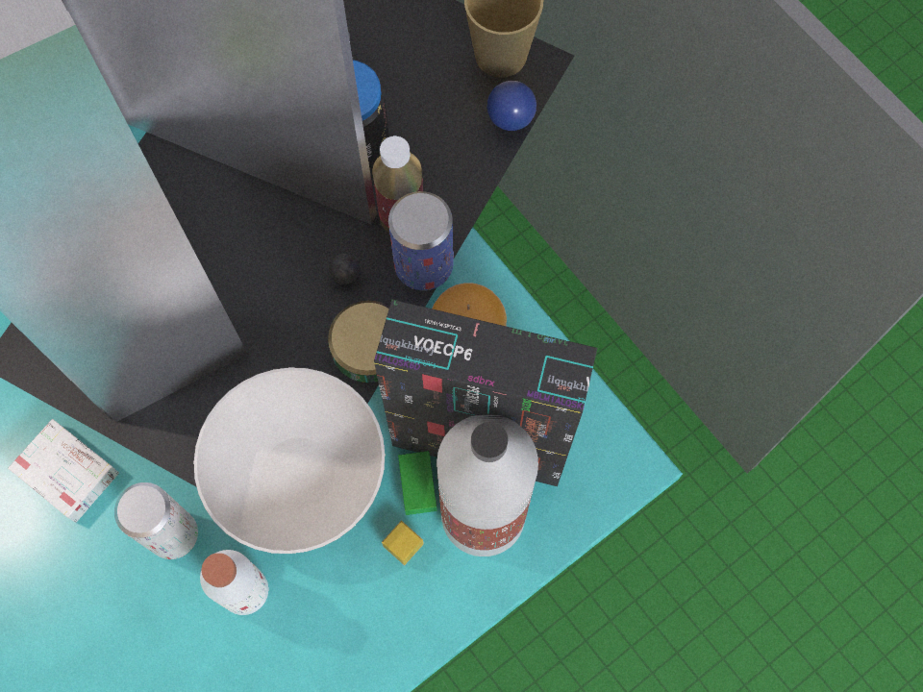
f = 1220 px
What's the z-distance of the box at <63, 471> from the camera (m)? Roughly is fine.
Around 1.3 m
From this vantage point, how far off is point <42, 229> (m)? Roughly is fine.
Around 0.9 m
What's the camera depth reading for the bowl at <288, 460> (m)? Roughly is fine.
Around 1.3 m
